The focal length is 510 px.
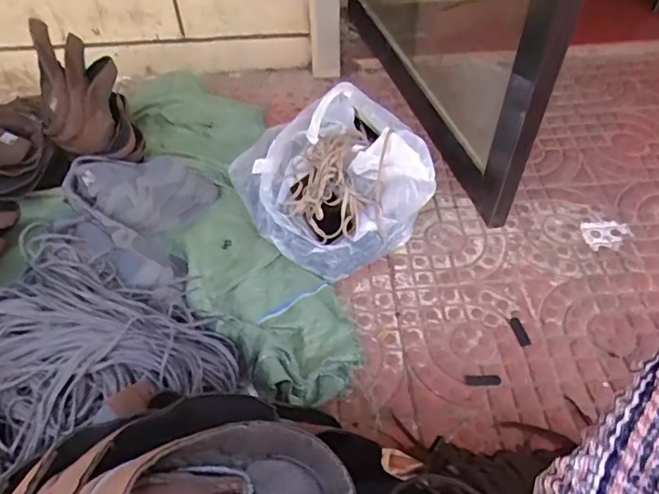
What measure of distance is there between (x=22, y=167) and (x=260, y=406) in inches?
33.02

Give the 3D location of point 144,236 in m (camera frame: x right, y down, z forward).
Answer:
(-0.374, -0.021, 1.029)

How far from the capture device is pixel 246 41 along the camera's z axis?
4.623 feet

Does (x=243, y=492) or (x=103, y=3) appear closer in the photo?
(x=243, y=492)

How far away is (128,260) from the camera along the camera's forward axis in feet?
3.122

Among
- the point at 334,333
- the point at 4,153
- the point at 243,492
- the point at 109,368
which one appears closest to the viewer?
the point at 243,492

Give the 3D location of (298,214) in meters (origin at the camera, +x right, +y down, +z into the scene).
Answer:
(-0.062, -0.065, 1.025)

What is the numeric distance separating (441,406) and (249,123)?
861 millimetres

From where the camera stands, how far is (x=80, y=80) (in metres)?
1.041

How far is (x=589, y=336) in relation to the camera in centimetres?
92.2

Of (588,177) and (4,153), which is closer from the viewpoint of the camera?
(4,153)

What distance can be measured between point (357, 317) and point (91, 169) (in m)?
0.594

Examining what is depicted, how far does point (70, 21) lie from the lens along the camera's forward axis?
1.326m

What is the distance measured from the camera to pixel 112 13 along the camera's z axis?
1.308m

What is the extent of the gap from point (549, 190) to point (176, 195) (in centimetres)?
87.5

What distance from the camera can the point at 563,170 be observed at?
128.6 cm

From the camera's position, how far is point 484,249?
107.2 centimetres

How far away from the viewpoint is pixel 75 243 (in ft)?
2.961

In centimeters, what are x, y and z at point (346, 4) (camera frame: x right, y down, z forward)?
(5.2, -73.3, 153.7)

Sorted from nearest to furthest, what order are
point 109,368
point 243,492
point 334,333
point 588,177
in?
1. point 243,492
2. point 109,368
3. point 334,333
4. point 588,177

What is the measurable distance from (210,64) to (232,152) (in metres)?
0.345

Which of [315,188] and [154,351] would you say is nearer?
[154,351]

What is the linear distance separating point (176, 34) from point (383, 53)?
572 mm
